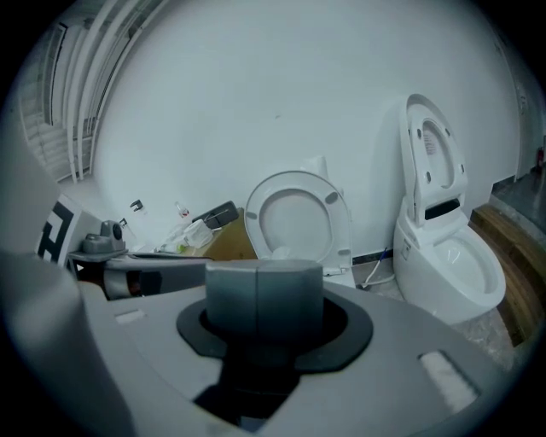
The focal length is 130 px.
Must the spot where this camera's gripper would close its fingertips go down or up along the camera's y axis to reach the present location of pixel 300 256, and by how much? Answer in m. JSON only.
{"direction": "down", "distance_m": 0.098}

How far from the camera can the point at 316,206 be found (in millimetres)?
379

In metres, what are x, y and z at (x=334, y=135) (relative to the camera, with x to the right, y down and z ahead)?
(0.275, -0.372, 0.500)

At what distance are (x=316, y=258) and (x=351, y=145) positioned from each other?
1.741ft

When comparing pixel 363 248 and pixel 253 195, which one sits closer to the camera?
pixel 253 195

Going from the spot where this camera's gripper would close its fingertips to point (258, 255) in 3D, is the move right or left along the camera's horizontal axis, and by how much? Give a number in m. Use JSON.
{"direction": "left", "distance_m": 0.056}

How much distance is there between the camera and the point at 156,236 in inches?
49.14

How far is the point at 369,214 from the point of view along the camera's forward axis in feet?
2.100

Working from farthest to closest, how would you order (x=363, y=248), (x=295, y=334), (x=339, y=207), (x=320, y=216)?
(x=363, y=248), (x=320, y=216), (x=339, y=207), (x=295, y=334)

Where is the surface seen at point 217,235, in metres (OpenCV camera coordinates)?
(-0.267, 0.087, 0.572)

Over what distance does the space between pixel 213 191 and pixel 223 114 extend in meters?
0.451

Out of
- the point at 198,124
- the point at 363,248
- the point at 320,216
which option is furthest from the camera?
the point at 363,248

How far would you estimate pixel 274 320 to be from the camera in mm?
54

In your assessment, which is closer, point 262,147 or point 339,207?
point 339,207

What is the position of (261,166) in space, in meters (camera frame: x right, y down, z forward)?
(-0.069, -0.257, 0.638)

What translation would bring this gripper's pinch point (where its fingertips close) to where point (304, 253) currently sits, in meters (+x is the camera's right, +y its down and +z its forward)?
(0.119, 0.085, 0.351)

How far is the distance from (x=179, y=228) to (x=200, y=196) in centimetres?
25.4

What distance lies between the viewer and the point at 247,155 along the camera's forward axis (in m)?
0.622

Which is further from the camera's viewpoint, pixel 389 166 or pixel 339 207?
pixel 389 166

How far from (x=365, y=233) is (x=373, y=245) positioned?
5.18 inches

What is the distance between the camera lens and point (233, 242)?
2.117ft

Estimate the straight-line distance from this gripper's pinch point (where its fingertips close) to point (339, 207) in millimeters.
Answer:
321

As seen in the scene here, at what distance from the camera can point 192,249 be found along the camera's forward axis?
527 millimetres

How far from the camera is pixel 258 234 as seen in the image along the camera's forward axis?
1.503ft

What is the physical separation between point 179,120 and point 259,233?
85.4 centimetres

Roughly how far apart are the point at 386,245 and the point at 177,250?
1.265m

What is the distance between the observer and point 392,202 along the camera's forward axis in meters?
0.571
